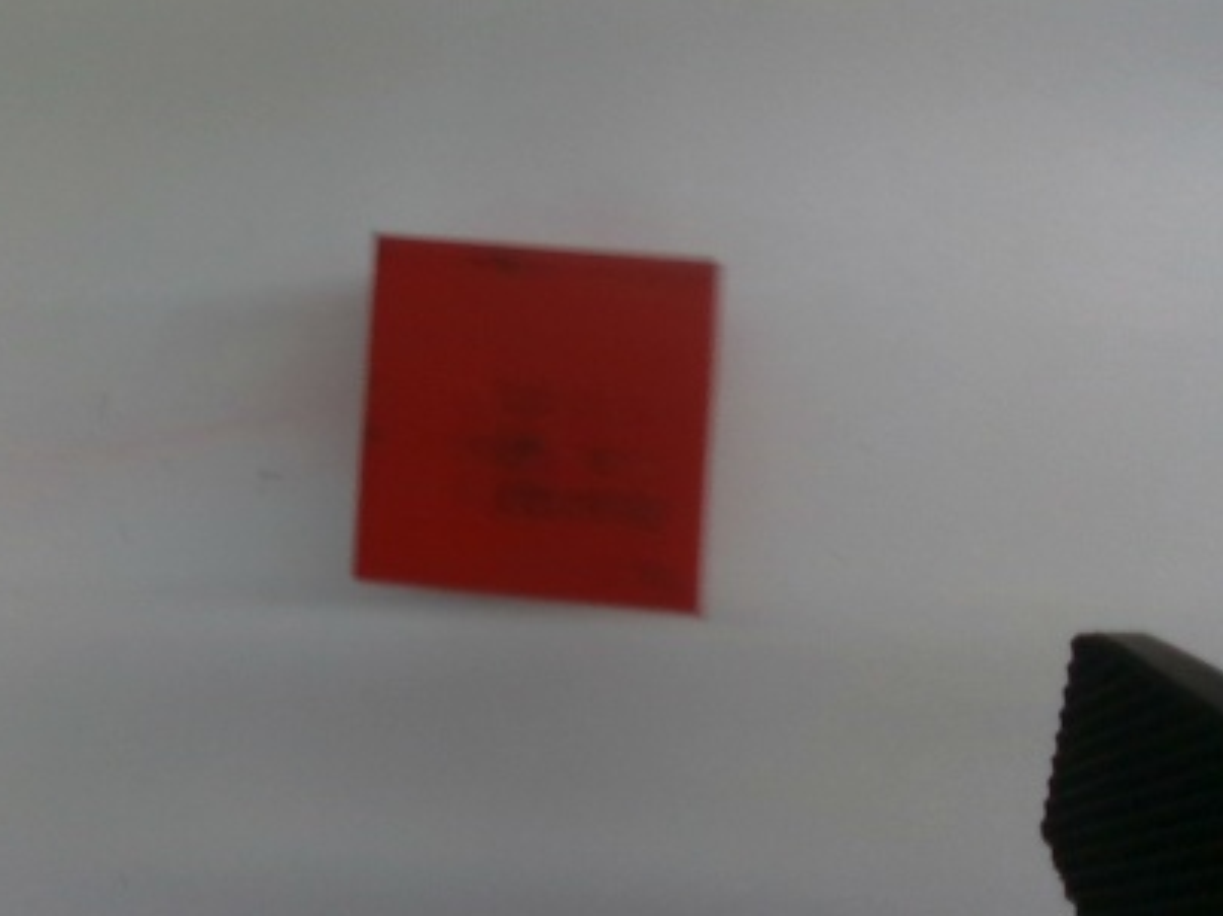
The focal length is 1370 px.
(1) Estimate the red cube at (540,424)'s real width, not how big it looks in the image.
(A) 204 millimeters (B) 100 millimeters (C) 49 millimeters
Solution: C
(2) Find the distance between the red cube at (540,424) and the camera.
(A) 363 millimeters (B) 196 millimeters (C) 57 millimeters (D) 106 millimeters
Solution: B
